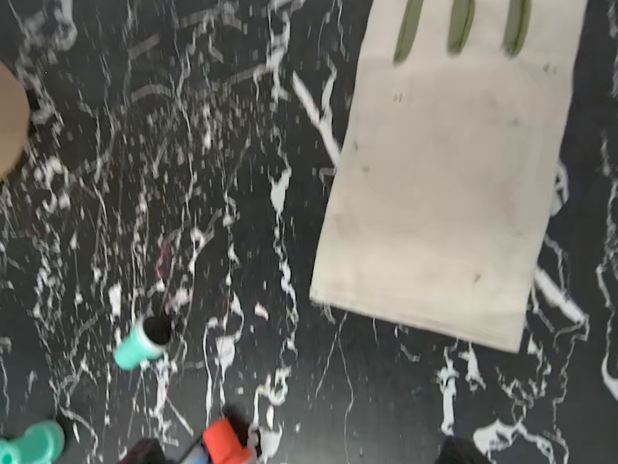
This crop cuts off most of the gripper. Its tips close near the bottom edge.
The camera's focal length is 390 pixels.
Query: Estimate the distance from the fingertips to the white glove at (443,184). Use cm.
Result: My estimate: 18.8 centimeters.
